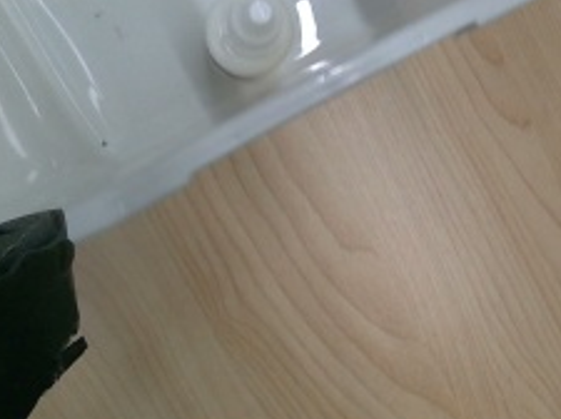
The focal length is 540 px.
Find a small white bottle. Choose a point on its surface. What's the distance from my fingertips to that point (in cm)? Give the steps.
Where the fingertips would meet: at (338, 228), depth ~ 11.2 cm
Small white bottle: at (250, 28), depth ~ 23.1 cm
Ahead = object depth - fingertip depth = 23.1 - 11.2 = 11.9 cm
Right of the fingertips ~ -2.8 cm
Down from the fingertips ~ -7.8 cm
Distance = sqrt(ahead**2 + right**2 + down**2) = sqrt(11.9**2 + (-2.8)**2 + (-7.8)**2) = 14.5 cm
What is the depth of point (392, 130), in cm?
25.1
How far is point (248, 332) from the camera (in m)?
0.25
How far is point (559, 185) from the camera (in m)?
0.27
